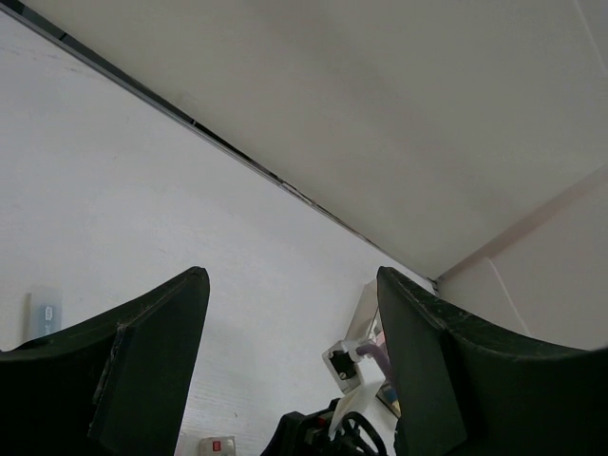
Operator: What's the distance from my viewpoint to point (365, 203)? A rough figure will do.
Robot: Around 84 centimeters.
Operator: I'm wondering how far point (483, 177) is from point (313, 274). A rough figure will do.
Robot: Around 45 centimeters.
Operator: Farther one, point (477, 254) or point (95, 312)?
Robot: Point (477, 254).
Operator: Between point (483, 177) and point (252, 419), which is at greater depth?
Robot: Point (483, 177).
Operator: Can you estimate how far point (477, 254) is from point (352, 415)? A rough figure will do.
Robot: Around 81 centimeters.
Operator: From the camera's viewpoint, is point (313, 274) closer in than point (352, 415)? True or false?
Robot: False.
